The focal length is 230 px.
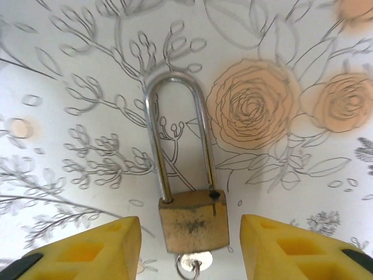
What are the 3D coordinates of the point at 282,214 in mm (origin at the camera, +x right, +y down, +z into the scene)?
(49, 38, 116)

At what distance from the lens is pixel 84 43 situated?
8.4cm

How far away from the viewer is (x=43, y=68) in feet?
0.282

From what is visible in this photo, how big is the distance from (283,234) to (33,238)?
0.383ft

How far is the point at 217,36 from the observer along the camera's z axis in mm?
86

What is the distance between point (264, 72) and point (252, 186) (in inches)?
2.06

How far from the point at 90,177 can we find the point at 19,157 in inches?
1.20

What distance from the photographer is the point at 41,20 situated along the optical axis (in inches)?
3.16

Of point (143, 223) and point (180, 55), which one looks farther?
point (143, 223)

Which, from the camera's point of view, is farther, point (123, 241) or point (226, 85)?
point (226, 85)

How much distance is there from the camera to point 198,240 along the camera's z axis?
3.97 inches

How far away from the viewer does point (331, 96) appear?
9.6 cm

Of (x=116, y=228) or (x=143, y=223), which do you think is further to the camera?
(x=143, y=223)

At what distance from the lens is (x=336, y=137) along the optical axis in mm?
103

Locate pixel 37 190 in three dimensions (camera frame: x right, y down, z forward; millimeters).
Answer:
(-69, 23, 103)

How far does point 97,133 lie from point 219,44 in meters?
0.061

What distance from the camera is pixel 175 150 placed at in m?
0.101
